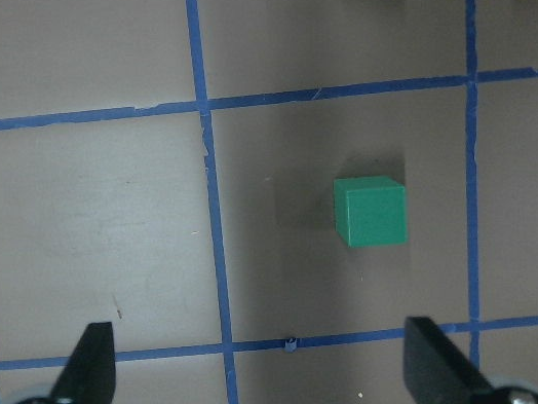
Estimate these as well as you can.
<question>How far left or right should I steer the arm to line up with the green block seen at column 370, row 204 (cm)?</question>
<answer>Right 11.1 cm</answer>
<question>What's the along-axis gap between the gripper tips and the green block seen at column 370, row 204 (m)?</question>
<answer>0.236 m</answer>
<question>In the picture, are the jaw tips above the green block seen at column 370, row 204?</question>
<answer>No</answer>
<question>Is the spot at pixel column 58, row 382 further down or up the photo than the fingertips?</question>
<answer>Down</answer>
